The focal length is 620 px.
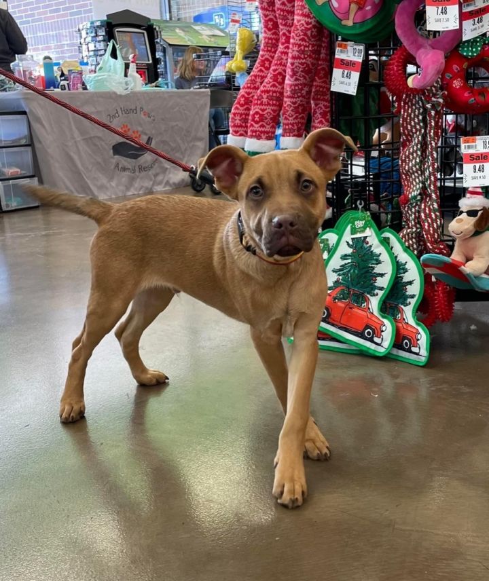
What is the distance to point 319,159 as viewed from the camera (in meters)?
2.00

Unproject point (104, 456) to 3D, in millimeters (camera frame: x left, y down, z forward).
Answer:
(467, 553, 2055)

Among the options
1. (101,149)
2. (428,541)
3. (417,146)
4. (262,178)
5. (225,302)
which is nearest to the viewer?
(428,541)

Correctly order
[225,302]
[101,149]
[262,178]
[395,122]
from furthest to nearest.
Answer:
[101,149], [395,122], [225,302], [262,178]

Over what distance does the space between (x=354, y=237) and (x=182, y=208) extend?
94 centimetres

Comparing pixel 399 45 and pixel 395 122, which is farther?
pixel 395 122

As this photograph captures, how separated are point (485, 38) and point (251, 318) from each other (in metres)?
1.60

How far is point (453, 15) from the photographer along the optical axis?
2.41 metres

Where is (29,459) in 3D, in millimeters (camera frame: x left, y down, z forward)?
(713, 560, 2047)

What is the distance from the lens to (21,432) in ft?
7.30

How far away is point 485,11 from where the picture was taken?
8.07ft

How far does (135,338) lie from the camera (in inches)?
99.3

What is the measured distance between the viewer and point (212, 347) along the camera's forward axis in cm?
296

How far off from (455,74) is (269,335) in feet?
4.76

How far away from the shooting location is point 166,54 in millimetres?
9781

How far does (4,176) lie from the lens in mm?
6672

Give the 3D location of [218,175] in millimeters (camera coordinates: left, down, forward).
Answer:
(84, -371, 1987)

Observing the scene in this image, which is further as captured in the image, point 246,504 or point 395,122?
point 395,122

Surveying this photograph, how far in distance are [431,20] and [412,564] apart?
2.00m

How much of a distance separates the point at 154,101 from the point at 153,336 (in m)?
5.39

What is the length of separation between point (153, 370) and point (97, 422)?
16.1 inches

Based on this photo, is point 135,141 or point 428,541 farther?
point 135,141

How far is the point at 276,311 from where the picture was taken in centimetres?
198
